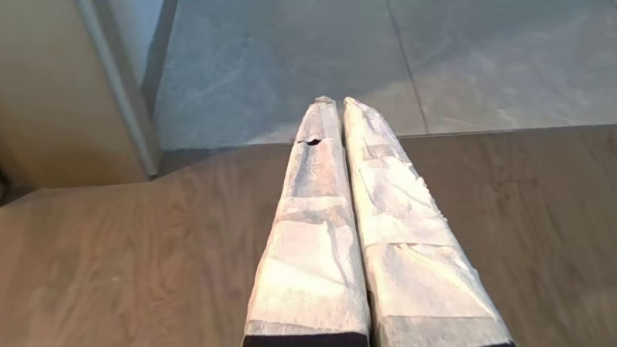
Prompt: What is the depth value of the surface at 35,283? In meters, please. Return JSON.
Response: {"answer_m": 0.834}

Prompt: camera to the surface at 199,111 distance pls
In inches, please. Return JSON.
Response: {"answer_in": 43.2}

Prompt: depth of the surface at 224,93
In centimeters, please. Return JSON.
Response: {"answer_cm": 113.4}

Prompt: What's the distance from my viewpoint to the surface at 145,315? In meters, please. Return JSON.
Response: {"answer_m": 0.800}

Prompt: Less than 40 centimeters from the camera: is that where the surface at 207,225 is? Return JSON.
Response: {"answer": false}

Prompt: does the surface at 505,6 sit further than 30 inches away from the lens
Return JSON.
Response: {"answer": true}

